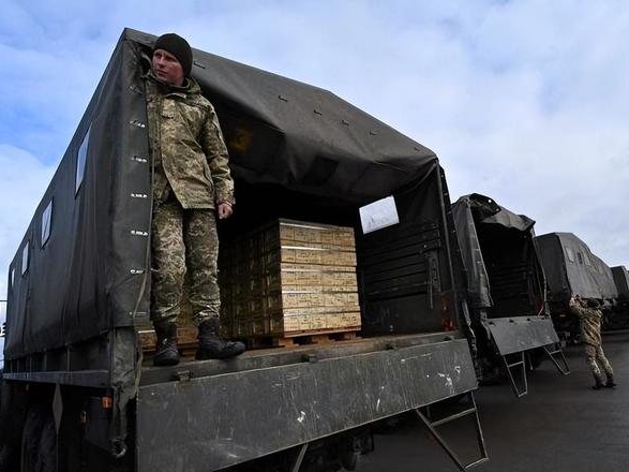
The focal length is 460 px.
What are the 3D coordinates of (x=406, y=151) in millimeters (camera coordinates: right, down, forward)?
(873, -797, 4299)

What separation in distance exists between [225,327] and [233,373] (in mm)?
2785

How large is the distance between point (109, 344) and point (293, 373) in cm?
99

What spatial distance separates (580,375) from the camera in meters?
9.49

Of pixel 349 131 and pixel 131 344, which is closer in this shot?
pixel 131 344

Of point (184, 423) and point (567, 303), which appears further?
point (567, 303)

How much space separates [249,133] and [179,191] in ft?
2.98

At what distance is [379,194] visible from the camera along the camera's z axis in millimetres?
4662

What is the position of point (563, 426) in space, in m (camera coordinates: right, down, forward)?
(3.19, 2.44, 5.79)

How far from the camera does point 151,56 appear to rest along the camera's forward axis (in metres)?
2.71

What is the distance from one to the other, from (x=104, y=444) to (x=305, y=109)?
262 centimetres

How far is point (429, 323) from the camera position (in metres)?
4.56

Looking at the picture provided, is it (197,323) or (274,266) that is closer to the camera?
(197,323)

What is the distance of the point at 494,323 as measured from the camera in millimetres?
6150

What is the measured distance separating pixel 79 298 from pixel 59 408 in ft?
3.67

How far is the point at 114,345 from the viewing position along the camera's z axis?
212 cm

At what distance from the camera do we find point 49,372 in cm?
350

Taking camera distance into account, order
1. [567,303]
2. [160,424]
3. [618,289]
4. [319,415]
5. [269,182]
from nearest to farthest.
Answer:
[160,424] → [319,415] → [269,182] → [567,303] → [618,289]

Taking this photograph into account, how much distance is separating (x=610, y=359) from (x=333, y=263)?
10783 millimetres

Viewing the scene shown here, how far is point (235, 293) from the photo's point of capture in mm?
4944

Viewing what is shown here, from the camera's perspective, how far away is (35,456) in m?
4.24

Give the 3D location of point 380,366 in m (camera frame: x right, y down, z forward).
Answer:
(0.46, 0.89, 3.12)

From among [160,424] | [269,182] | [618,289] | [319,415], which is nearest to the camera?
[160,424]
